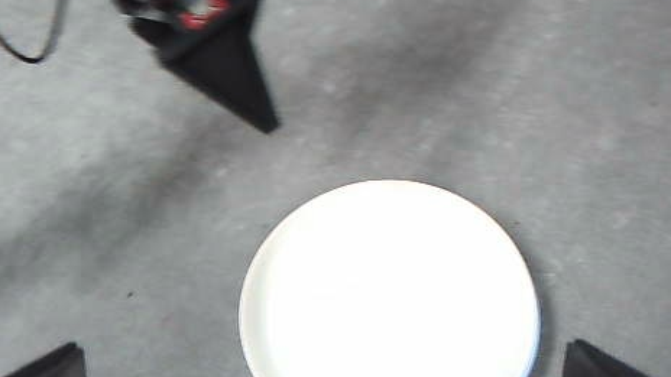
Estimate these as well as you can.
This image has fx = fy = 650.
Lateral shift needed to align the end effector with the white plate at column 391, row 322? It comes to 1.9in right.
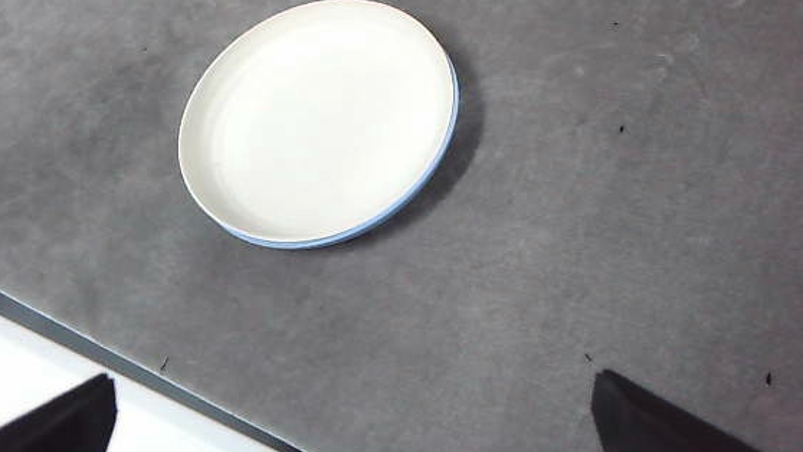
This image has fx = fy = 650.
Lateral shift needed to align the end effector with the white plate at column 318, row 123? It comes to 1.0in left.
